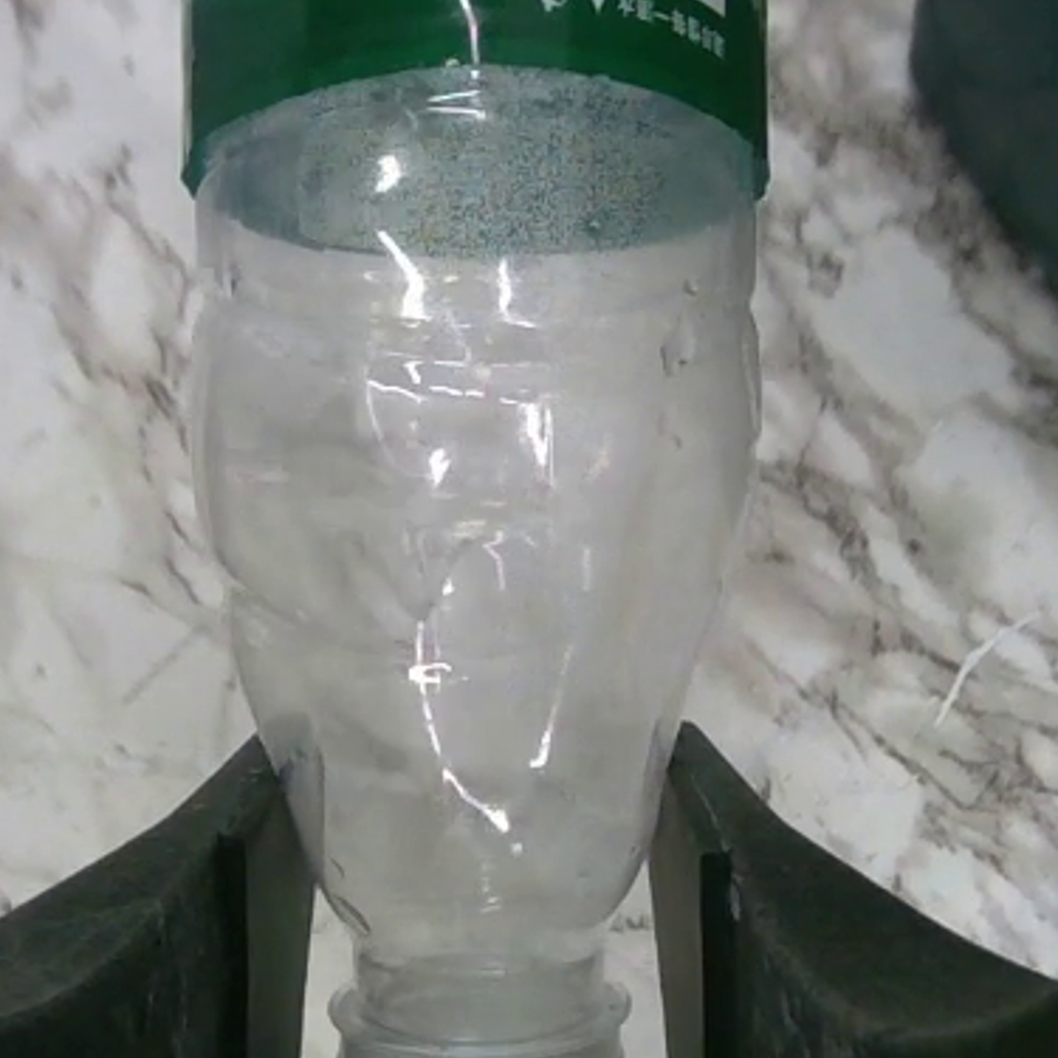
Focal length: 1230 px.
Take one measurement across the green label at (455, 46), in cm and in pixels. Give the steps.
True size ~ 5.7 cm
Endpoints: (187, 46), (760, 46)
Size in pixels = 760 - 187 = 573 px
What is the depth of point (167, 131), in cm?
38.6
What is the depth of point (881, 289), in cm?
34.5
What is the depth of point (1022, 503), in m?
0.325
